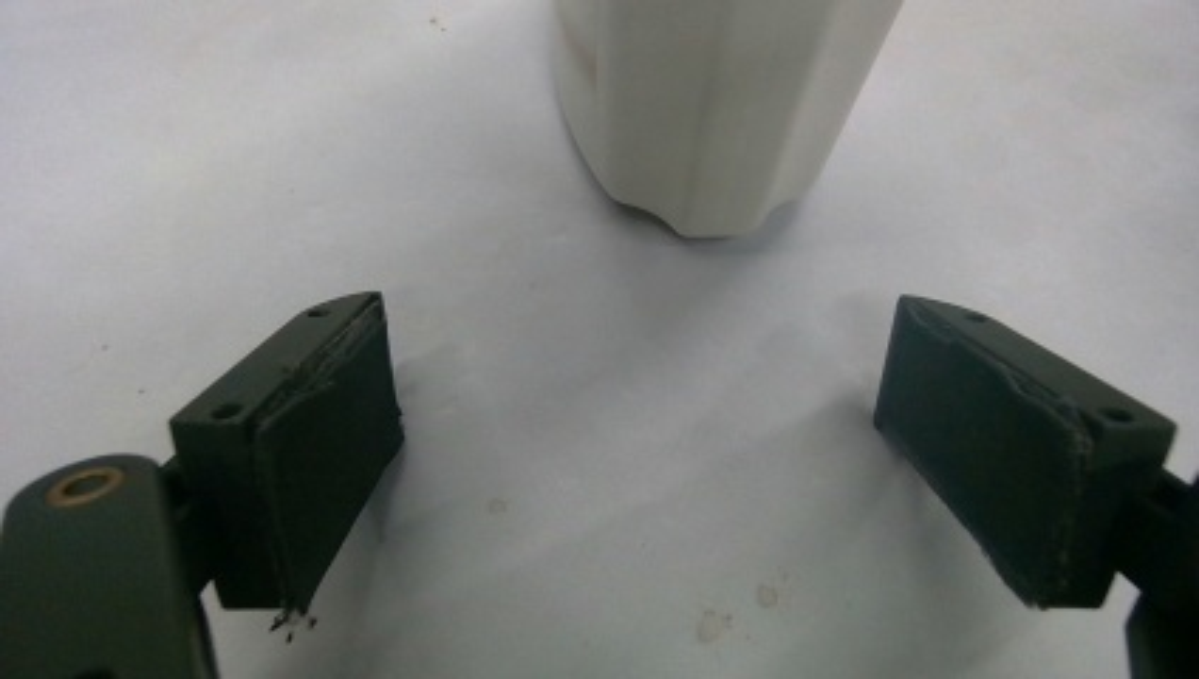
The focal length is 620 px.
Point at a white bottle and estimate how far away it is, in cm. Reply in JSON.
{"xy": [711, 86], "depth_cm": 8.8}
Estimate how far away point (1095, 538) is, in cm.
6.3
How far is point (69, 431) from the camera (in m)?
0.100
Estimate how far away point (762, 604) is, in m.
0.092
